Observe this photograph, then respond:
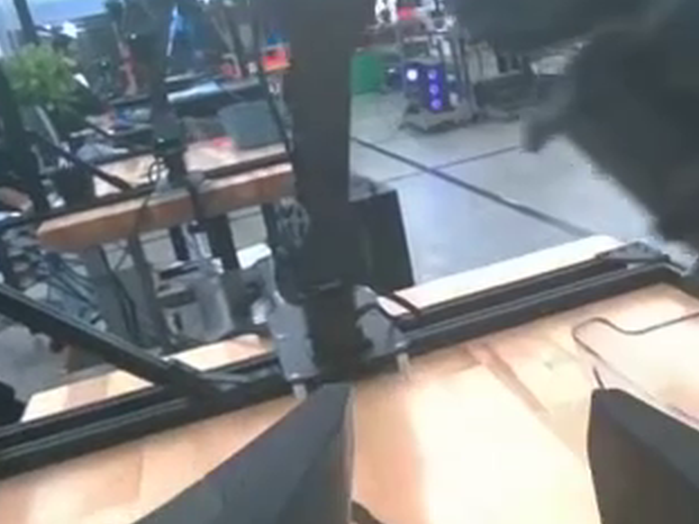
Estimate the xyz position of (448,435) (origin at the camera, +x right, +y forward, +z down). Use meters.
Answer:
(0.083, 0.592, 0.145)

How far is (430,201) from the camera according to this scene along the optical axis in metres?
4.173

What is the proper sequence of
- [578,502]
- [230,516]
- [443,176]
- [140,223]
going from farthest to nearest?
[443,176], [140,223], [578,502], [230,516]

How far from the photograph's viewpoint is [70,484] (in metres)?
0.641

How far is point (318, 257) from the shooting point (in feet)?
2.214

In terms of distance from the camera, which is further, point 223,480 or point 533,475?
point 533,475

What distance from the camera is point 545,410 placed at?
59.9cm

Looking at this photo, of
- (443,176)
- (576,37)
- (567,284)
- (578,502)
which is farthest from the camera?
(443,176)

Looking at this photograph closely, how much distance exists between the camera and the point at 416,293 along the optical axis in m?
0.907

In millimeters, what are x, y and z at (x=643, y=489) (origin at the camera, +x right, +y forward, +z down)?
(33, 78, 26)

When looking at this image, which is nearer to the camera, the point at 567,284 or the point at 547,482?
the point at 547,482

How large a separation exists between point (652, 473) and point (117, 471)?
0.640 meters

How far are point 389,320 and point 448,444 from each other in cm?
20.3

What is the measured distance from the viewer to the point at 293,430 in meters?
0.088

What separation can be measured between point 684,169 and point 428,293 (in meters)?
0.622

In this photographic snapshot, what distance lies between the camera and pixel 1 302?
655 millimetres

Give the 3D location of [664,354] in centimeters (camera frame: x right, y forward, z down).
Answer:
(29.2, 64.7, 8.5)

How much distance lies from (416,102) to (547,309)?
4628mm

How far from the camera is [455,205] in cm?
396.9

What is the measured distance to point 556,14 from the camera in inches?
11.43

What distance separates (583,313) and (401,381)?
0.725 ft

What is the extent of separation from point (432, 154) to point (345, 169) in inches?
170.47

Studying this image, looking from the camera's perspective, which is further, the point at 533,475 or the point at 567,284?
the point at 567,284
